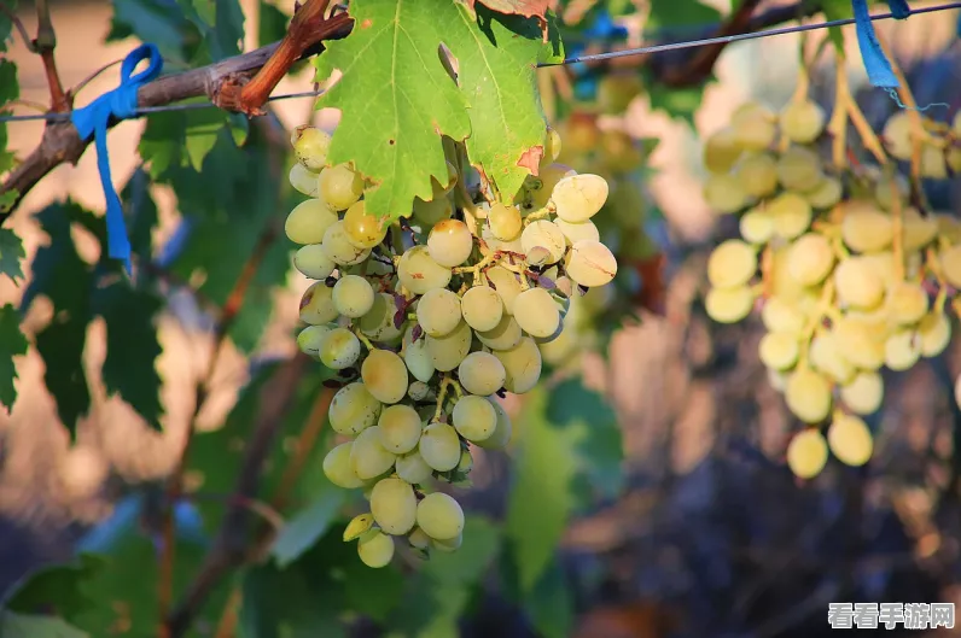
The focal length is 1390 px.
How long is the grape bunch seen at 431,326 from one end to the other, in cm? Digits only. 17.0
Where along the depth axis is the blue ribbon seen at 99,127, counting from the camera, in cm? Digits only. 61.2
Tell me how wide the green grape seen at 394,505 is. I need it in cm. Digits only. 1.9
